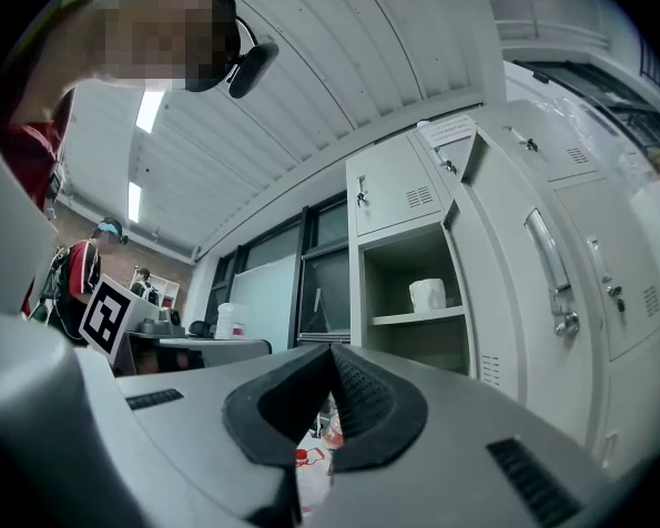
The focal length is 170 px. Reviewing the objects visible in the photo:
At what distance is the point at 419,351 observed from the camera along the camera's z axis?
61.5 cm

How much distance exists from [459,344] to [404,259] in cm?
42.1

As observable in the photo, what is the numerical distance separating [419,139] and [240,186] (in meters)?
2.331

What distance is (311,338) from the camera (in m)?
1.320

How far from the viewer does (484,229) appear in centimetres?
20.6

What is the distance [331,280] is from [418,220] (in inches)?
50.26

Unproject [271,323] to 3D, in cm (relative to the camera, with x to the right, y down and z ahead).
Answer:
(-66.1, 67.0, 177.5)

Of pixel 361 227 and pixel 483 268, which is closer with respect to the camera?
pixel 483 268

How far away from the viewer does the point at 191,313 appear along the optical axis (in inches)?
108.90

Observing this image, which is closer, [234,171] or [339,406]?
[339,406]

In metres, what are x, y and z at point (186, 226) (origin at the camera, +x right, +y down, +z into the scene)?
(-2.983, -0.761, 2.825)

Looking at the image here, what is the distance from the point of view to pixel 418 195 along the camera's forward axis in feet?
1.427

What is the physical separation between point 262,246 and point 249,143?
61.69 inches

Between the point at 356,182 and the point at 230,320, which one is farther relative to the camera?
the point at 230,320

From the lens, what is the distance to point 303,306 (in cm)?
155.3

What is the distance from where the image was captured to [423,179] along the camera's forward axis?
443 mm

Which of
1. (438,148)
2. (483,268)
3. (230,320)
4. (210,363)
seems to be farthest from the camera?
(230,320)

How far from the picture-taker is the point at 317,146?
1.619 m

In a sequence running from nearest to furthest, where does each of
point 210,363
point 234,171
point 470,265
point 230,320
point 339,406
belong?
point 339,406
point 210,363
point 470,265
point 230,320
point 234,171

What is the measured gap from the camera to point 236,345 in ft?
0.403

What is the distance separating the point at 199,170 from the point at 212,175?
0.202 meters

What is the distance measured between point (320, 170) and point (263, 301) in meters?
1.674

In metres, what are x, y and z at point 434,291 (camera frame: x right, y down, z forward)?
(0.271, 0.072, 0.392)
